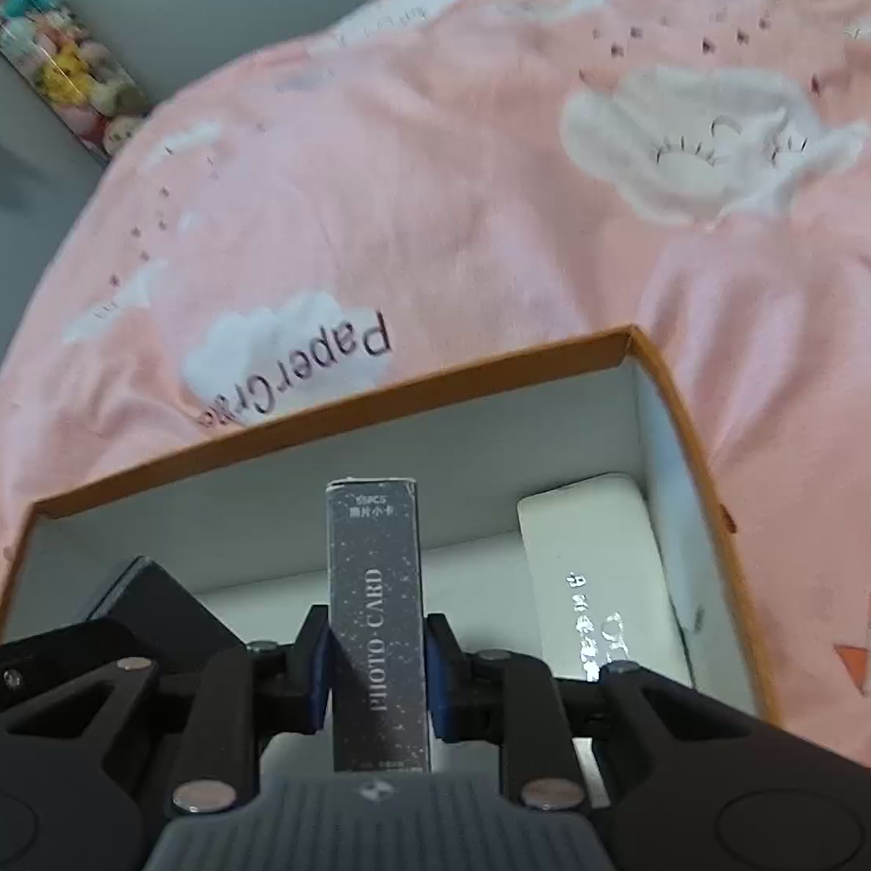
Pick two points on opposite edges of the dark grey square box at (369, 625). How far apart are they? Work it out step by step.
Physical span ≈ 2.1 cm
Endpoints: (331, 626), (423, 624)
Span in the image = √((423 − 331)² + (626 − 624)²) = 92 px
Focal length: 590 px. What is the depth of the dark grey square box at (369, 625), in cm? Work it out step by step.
Distance = focal length × physical span / span in the image = 590 × 2.1 / 92 = 13.5 cm
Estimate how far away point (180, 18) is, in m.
1.329
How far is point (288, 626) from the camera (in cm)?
31.5
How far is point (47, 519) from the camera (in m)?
0.282
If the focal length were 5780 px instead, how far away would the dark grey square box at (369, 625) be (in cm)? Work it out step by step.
Distance = focal length × physical span / span in the image = 5780 × 2.1 / 92 = 131.9 cm
